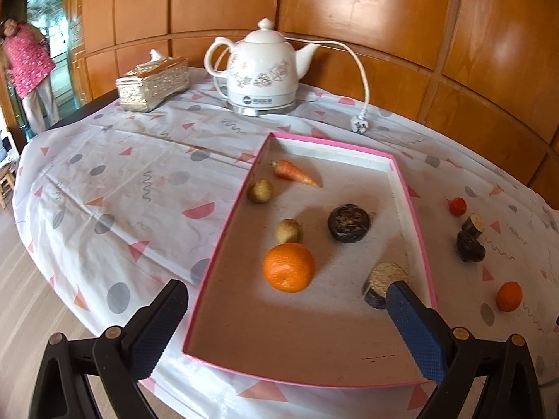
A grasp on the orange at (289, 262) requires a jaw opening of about 4 cm.
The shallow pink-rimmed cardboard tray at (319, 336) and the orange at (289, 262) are 6 cm apart.
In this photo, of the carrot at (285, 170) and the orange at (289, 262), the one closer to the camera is the orange.
